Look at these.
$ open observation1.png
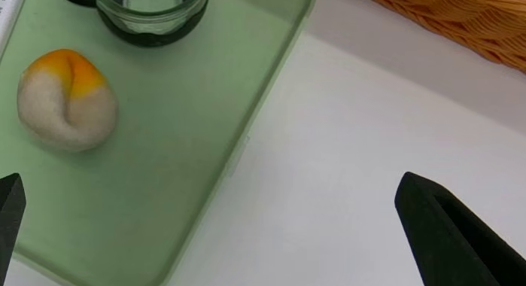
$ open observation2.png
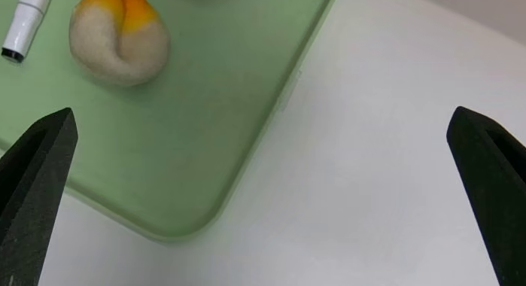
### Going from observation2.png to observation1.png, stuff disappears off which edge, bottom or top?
bottom

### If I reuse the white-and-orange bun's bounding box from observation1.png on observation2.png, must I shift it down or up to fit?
up

